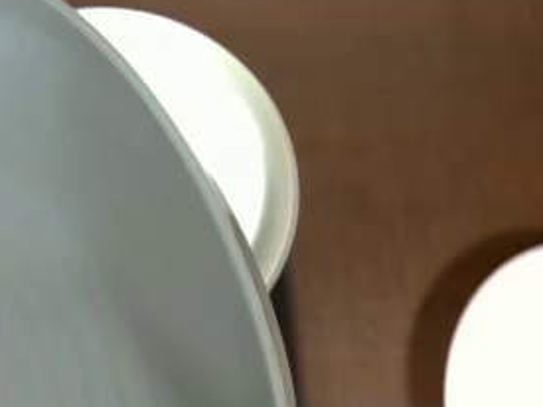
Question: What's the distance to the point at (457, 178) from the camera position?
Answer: Approximately 394 millimetres

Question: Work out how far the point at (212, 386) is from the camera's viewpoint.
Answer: Approximately 102 millimetres

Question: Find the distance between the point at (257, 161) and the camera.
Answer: Approximately 348 millimetres

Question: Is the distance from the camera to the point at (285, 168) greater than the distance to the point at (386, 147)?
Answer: No

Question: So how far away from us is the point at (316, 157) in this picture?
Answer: Approximately 385 millimetres

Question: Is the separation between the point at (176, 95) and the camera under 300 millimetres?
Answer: No

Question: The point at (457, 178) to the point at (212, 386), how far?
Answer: Approximately 320 millimetres

